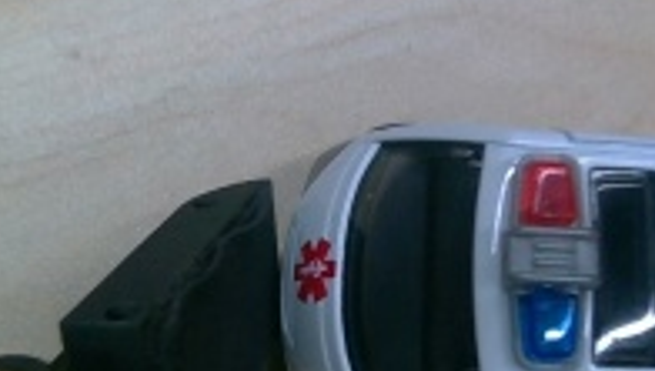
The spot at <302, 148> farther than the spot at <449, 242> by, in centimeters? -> The spot at <302, 148> is 3.5 cm farther back.
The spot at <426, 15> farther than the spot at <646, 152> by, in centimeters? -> The spot at <426, 15> is 4.6 cm farther back.
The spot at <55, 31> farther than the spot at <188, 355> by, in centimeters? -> The spot at <55, 31> is 5.1 cm farther back.
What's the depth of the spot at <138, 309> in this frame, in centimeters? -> The spot at <138, 309> sits about 6.8 cm away.
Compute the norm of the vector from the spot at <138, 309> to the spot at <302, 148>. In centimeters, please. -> Best guess: 5.3 cm.
